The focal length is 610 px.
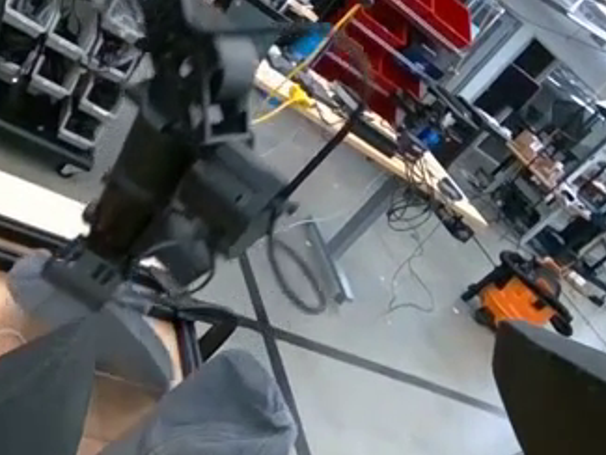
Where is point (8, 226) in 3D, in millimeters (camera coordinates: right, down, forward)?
(-353, -1, 681)

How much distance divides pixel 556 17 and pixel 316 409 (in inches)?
193.29

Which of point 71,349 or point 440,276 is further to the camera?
point 440,276

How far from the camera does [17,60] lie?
2.07 meters

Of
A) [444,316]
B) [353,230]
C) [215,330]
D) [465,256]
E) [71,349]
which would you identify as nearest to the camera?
[71,349]

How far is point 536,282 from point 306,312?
216.8 centimetres

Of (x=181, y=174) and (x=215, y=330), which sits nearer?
(x=181, y=174)

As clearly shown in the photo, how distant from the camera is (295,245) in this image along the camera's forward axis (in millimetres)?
3347

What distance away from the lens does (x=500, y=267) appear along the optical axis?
14.692ft

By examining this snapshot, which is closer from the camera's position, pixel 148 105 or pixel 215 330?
pixel 148 105

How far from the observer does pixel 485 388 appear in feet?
11.94

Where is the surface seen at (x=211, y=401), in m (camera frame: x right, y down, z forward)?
(-0.081, 0.152, 0.513)

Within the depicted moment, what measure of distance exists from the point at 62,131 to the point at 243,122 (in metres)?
2.03

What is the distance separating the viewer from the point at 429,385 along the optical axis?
3193mm

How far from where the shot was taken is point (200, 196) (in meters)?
0.44

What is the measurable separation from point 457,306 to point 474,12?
9.522 ft

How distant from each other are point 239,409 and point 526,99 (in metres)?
6.00

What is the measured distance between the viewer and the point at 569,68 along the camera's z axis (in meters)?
5.97

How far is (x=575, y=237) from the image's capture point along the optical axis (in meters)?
6.13

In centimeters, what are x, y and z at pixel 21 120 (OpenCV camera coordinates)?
(-108.2, -41.3, 219.5)

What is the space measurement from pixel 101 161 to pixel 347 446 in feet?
5.17

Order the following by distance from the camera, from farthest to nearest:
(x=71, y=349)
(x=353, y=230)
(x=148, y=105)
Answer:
(x=353, y=230) → (x=148, y=105) → (x=71, y=349)

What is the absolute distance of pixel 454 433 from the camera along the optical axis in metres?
2.99
